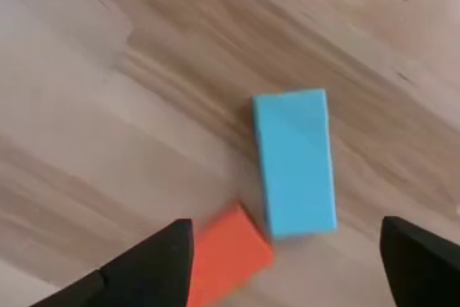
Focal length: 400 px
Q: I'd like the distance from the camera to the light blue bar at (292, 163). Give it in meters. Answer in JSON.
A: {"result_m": 0.170}
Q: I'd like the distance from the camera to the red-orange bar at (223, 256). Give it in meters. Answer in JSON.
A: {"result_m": 0.176}
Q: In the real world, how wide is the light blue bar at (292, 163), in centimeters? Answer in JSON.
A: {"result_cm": 3.0}
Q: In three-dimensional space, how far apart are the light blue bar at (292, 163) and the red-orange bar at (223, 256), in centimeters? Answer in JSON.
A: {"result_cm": 5.1}
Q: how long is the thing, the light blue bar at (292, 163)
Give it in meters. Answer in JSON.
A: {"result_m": 0.061}
